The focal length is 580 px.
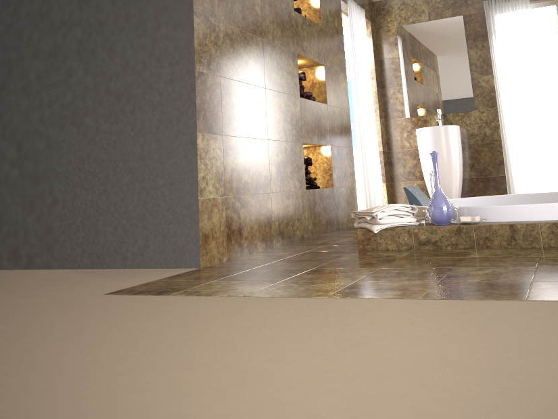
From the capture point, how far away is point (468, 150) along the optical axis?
629 centimetres

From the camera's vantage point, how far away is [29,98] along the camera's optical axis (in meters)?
3.83

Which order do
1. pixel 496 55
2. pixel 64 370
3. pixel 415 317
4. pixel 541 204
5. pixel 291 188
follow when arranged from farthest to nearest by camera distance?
pixel 496 55, pixel 291 188, pixel 541 204, pixel 415 317, pixel 64 370

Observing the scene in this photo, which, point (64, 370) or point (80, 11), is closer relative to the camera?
point (64, 370)

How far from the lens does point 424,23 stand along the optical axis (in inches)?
251

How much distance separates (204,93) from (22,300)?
4.50ft

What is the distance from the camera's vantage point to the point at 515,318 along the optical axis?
5.56 ft

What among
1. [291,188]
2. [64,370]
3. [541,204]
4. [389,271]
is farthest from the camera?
[291,188]

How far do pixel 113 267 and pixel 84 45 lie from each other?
1.36 m

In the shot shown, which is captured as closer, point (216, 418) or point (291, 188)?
point (216, 418)

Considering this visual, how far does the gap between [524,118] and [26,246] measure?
15.6 feet

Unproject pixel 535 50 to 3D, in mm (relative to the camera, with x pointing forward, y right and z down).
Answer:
(5881, 2710, -1625)

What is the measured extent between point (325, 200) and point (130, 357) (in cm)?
341

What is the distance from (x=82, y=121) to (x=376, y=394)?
115 inches

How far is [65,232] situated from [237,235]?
3.41ft

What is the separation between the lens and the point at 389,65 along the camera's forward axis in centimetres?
659

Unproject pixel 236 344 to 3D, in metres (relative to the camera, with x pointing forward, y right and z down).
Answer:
(1.65, -0.11, 0.34)

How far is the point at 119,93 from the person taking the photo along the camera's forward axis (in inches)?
138

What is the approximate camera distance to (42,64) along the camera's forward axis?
377 centimetres

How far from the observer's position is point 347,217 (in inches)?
211

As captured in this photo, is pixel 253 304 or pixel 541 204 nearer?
pixel 253 304

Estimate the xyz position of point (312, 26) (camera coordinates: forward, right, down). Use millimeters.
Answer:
(4839, 281, -1540)

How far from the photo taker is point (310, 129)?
185 inches
